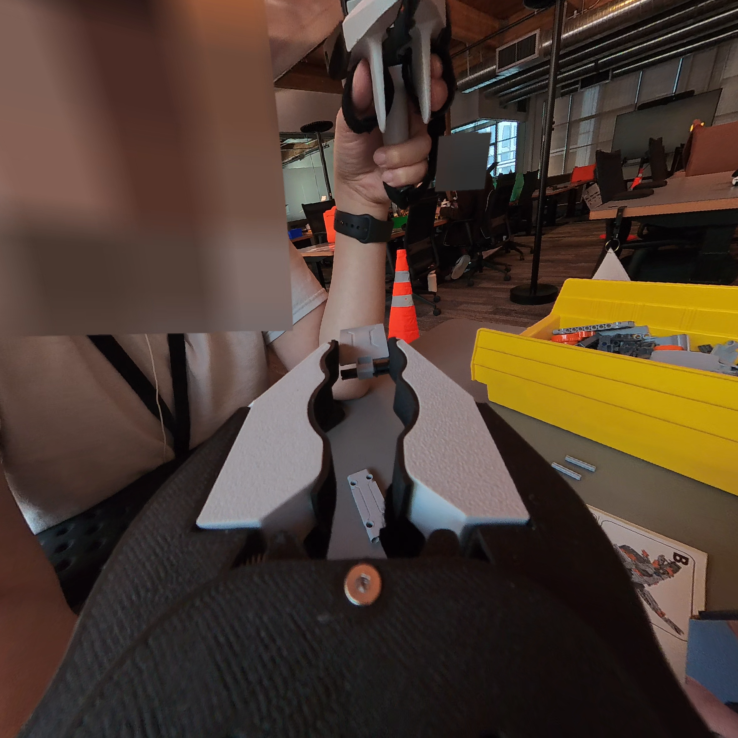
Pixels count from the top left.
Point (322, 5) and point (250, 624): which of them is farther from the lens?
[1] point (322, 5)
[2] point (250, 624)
[1]

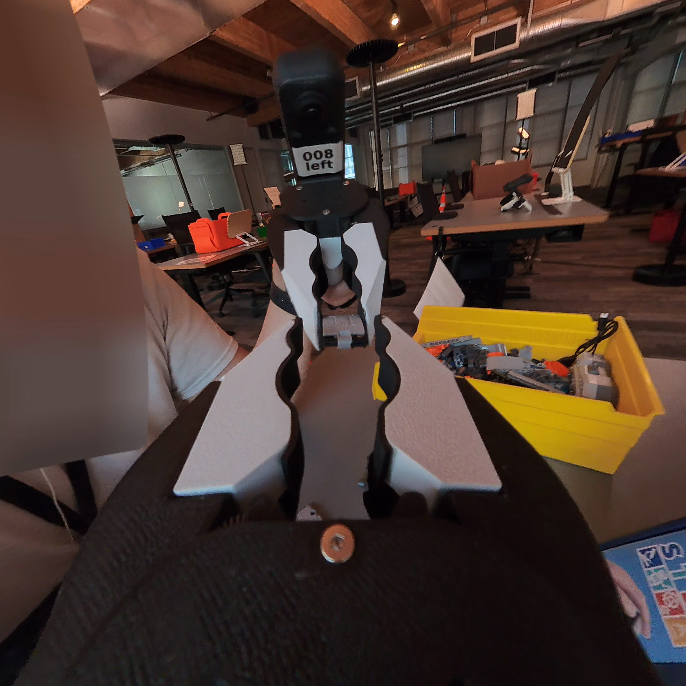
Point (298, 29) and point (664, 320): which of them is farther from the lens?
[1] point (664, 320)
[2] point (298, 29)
[2]

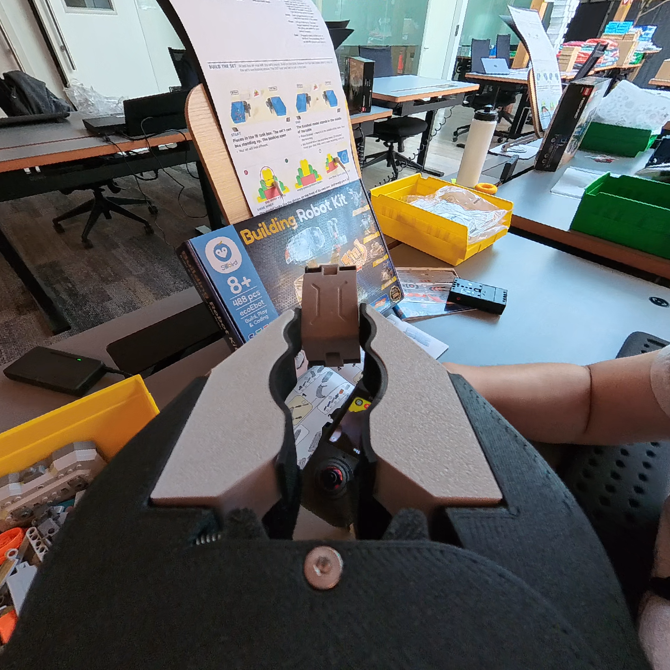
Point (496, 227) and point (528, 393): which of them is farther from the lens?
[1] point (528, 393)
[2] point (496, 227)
[2]

